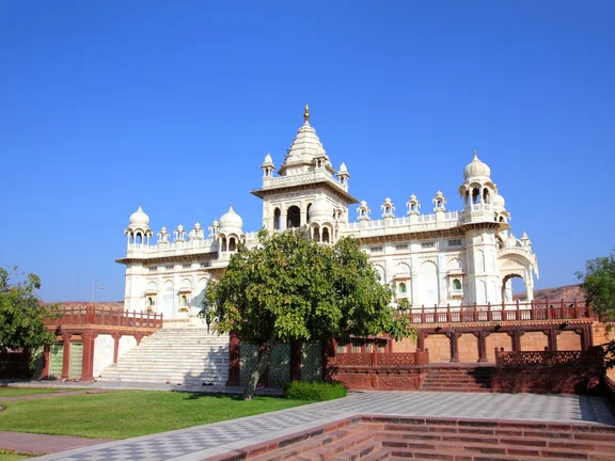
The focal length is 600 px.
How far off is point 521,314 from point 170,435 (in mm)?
22533

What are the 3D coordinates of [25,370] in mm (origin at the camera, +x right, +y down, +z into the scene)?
(-15499, 7708, 32834)

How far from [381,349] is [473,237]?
12840 mm

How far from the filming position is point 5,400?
21.1m

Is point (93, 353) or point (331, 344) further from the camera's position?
point (93, 353)

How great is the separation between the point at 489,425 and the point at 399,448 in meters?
2.05

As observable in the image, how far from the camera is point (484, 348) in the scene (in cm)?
2995

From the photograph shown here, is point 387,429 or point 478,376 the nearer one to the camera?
point 387,429

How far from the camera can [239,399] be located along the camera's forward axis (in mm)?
20106

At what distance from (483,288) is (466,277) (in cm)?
183

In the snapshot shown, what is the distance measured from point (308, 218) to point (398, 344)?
52.7 ft

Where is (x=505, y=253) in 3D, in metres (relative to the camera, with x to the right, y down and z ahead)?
(12.96, 1.50, 38.96)

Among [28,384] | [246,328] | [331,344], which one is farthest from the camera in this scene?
[28,384]

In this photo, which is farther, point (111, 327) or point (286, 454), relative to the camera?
point (111, 327)

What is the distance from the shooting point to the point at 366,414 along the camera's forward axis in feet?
47.4

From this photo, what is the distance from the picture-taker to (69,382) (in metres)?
30.0

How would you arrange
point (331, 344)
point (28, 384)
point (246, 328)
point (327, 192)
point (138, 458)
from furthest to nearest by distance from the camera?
point (327, 192) → point (28, 384) → point (331, 344) → point (246, 328) → point (138, 458)

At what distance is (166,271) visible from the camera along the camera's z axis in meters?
50.7

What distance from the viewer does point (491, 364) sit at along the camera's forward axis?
26471mm

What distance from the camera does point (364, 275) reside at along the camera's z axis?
2035 cm

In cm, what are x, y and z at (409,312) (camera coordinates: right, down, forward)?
(564, 452, 3297)

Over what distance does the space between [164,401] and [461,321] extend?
17.0m

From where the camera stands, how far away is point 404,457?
1299 centimetres
